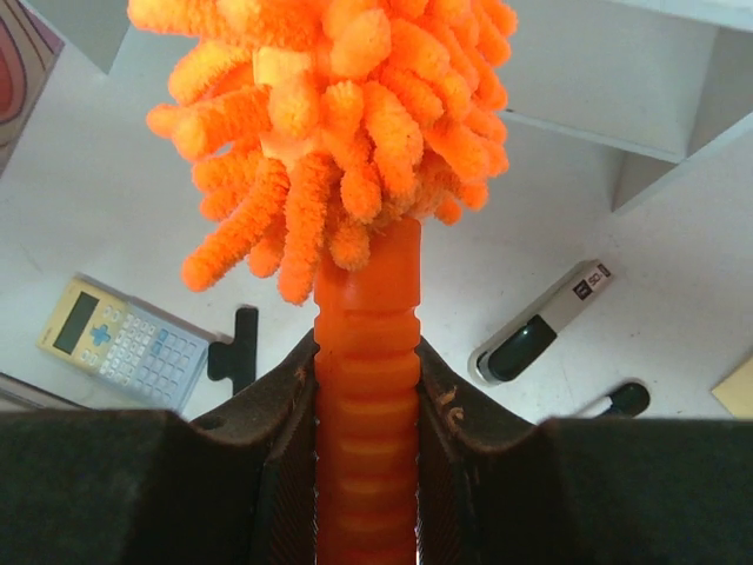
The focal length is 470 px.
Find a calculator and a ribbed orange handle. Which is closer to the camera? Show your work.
Calculator: at (130, 344), depth ~ 44.4 cm
Ribbed orange handle: at (367, 330), depth ~ 10.2 cm
Compare the depths: 10.2 < 44.4
Closer: ribbed orange handle
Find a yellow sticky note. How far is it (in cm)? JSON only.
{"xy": [733, 391], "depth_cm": 41.0}
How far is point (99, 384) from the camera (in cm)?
45.6
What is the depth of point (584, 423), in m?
0.035
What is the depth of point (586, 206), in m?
0.449
